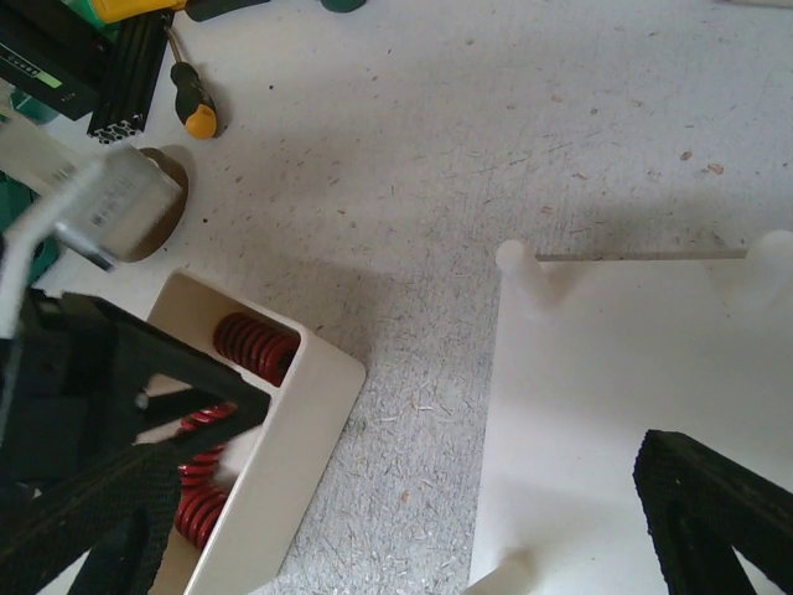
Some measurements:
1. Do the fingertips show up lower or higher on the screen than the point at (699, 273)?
lower
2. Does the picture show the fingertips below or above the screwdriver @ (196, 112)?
below
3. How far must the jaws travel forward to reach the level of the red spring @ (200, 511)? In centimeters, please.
10.0
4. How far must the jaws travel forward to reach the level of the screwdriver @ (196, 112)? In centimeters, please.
33.3
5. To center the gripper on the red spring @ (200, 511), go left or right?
left
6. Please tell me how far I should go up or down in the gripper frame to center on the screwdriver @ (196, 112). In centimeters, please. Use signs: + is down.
-3.1
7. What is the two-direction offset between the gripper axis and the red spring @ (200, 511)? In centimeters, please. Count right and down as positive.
[-10.4, 14.1]
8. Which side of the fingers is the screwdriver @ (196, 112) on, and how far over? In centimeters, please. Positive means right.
-16.4
